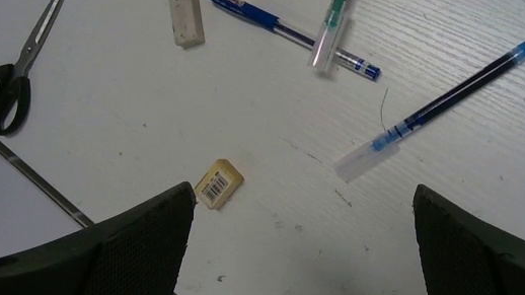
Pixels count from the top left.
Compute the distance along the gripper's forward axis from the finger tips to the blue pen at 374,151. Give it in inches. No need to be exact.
3
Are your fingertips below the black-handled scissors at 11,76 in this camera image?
yes
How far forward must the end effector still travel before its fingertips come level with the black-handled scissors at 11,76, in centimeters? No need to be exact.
21
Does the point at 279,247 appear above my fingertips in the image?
no
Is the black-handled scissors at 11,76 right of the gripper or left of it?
left
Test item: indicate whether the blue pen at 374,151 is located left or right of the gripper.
right
